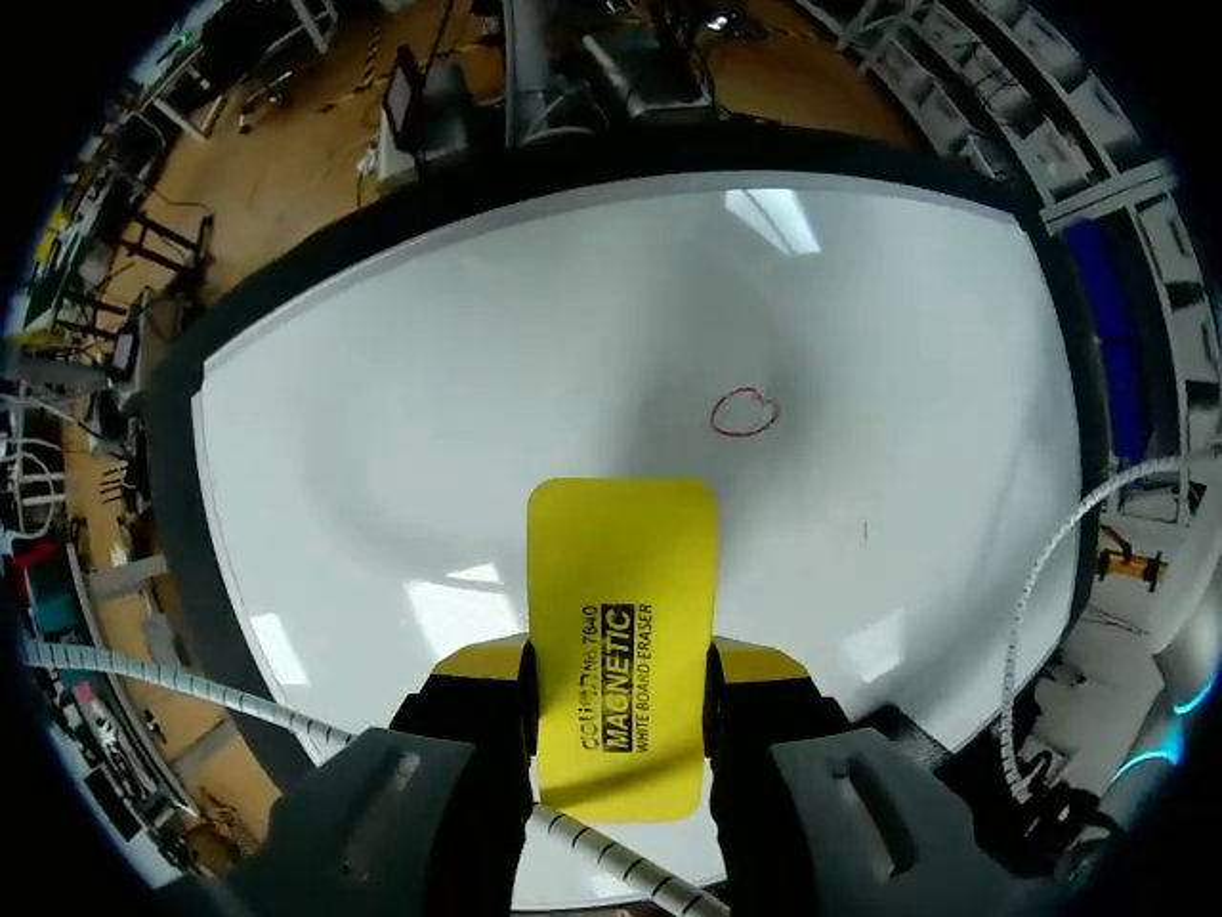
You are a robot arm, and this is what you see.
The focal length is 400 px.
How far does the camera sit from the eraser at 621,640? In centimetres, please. approximately 8.8cm
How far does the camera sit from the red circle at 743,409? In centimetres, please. approximately 21.0cm
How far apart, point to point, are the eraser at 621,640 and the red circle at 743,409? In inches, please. approximately 6.1in
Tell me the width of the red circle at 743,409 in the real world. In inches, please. approximately 1.1in
